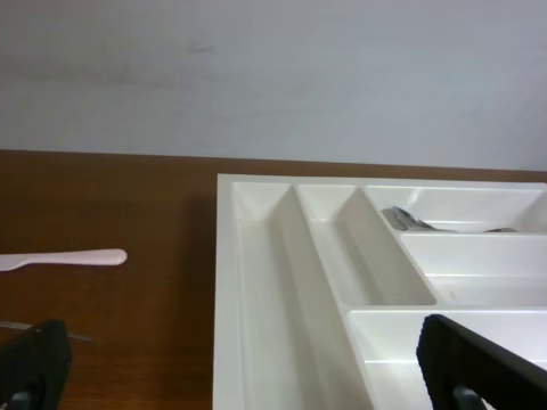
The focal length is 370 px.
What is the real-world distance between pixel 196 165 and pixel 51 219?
0.748ft

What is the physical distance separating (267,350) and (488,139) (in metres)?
0.56

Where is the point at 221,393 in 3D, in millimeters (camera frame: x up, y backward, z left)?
(-105, -204, 29)

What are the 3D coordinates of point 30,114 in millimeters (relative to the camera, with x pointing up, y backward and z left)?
(141, -547, 379)

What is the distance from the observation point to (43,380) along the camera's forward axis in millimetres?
80

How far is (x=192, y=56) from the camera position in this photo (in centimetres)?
54.0

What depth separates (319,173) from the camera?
599mm

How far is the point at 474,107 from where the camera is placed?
2.060ft

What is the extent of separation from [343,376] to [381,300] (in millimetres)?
126

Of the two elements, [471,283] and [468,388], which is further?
[471,283]

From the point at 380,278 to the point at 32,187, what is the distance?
1.479 feet

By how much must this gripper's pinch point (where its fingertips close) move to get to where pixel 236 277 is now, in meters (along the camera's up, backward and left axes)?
(-0.023, -0.198, 0.022)

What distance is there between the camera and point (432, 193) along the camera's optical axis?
1.558 ft

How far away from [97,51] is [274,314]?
451 millimetres

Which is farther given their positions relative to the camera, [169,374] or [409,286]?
[409,286]

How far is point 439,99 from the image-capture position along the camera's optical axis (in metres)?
0.61

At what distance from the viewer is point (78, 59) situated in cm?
52.2

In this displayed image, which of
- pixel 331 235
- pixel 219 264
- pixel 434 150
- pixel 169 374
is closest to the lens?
pixel 169 374

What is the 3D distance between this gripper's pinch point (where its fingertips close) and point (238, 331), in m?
0.16

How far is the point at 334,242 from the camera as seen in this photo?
0.44 m

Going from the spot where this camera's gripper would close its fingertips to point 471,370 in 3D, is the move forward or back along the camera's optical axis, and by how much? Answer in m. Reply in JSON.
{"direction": "back", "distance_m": 0.018}

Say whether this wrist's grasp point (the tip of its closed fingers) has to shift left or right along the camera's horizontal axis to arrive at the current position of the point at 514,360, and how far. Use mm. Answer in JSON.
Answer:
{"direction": "right", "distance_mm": 52}

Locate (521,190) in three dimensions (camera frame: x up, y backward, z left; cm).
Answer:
(1.8, -49.1, -31.5)

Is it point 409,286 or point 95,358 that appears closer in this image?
point 95,358

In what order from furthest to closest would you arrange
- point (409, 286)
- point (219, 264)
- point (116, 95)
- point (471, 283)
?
1. point (116, 95)
2. point (471, 283)
3. point (409, 286)
4. point (219, 264)

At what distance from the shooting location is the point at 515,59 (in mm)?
598

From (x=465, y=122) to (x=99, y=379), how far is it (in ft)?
2.11
